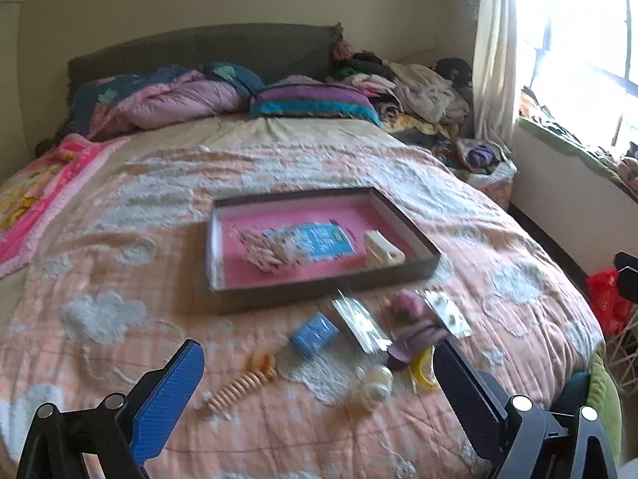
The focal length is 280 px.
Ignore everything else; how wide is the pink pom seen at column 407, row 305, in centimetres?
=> 3.8
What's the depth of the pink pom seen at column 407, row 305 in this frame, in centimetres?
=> 31.0
